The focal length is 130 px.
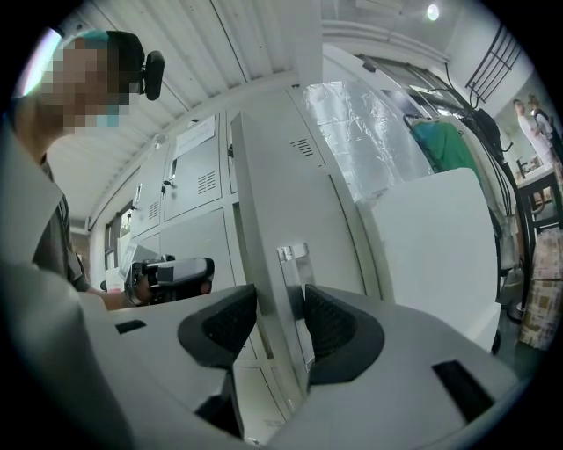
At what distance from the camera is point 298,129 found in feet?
1.139

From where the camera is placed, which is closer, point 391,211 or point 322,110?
point 391,211

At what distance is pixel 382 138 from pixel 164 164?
90.1 cm

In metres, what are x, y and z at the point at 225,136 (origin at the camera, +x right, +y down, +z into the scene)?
(-0.195, -0.303, 0.397)

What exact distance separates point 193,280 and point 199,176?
36.7 cm

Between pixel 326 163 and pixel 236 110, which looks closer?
pixel 326 163

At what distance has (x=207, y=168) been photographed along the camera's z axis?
1.258ft

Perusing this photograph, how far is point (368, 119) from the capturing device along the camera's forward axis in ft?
1.314

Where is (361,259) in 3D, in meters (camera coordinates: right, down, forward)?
(0.173, 0.077, 0.257)

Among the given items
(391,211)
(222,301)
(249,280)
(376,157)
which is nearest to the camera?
(222,301)

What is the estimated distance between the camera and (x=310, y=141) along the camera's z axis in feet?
1.093

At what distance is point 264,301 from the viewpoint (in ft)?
0.323

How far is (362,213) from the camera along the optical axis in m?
0.258

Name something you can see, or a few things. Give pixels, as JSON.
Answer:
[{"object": "latch plate", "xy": [293, 256]}]

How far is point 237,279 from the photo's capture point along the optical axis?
0.980ft

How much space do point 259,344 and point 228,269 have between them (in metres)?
0.209

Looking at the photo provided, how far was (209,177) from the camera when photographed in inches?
14.67

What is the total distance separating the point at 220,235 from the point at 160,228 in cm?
28.2
